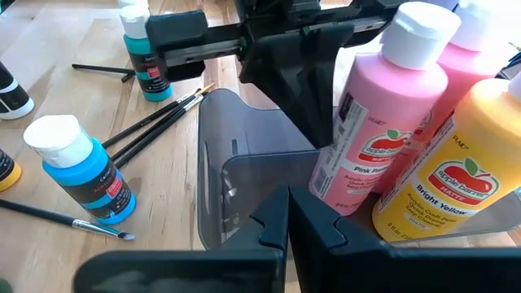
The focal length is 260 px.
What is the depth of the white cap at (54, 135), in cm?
15.0
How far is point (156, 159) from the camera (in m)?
0.262
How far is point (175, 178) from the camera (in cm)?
24.9
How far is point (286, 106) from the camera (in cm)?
18.3
